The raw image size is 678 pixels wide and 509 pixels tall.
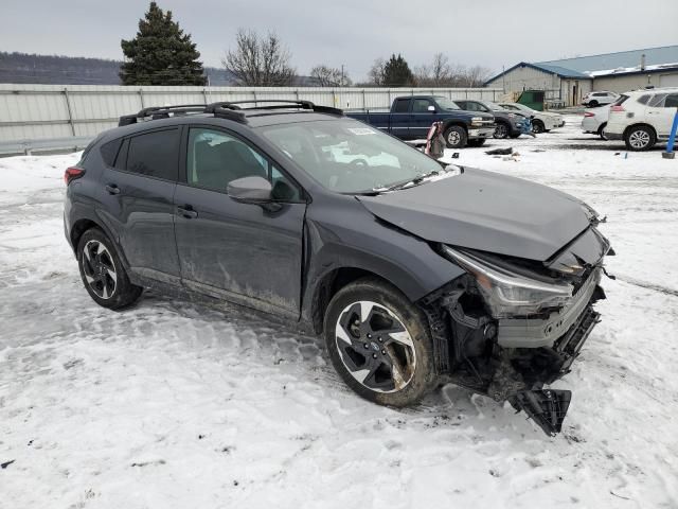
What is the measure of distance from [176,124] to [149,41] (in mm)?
45275

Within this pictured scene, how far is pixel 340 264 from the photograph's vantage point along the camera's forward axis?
294 cm

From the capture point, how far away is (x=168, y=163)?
12.8 ft

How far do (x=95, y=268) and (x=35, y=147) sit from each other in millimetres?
14807

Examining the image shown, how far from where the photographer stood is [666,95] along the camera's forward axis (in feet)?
48.0

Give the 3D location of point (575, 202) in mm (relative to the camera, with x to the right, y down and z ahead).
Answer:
(1609, -356, 3445)

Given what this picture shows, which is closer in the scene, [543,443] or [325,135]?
[543,443]

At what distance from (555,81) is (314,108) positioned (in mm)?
58787

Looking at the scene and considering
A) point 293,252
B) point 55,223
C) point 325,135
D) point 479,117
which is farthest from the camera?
point 479,117

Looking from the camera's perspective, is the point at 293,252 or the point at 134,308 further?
the point at 134,308

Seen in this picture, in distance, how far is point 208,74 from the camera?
48.2 meters

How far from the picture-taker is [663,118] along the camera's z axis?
14.5 m

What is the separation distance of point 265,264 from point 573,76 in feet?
197

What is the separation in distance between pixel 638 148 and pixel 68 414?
1658 centimetres

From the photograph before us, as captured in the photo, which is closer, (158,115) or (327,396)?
(327,396)

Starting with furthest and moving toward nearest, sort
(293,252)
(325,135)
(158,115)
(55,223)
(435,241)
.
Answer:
(55,223)
(158,115)
(325,135)
(293,252)
(435,241)

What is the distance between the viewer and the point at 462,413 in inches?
117

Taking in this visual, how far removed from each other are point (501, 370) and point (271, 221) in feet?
5.33

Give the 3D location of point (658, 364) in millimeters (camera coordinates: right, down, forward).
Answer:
(2142, 735, 3400)

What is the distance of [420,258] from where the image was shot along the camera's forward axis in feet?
8.70

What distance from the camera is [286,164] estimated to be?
3248 millimetres

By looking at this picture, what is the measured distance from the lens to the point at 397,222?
9.20ft

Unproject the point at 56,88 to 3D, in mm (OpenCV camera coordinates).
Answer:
(-11590, -6806, 20812)
